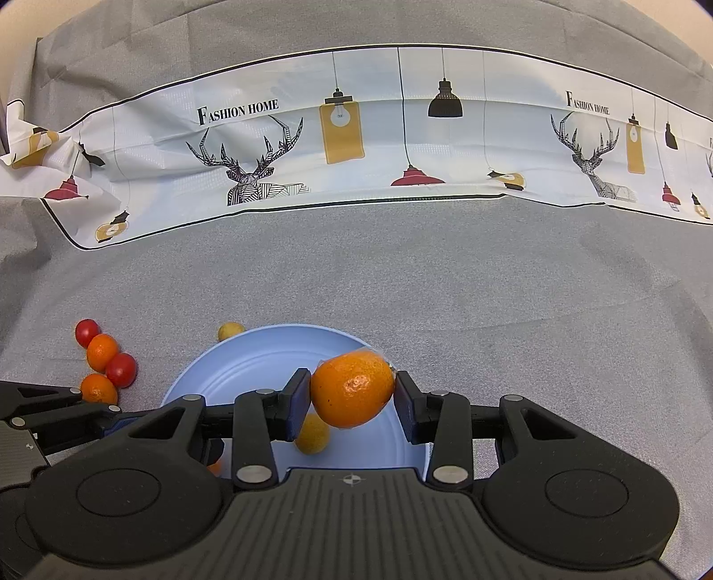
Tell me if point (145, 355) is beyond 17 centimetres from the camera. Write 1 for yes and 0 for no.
1
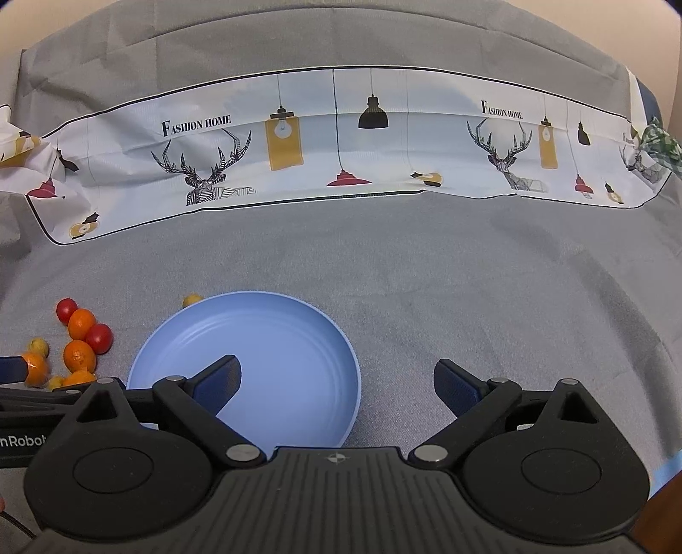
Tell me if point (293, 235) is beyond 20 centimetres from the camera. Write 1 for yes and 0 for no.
1
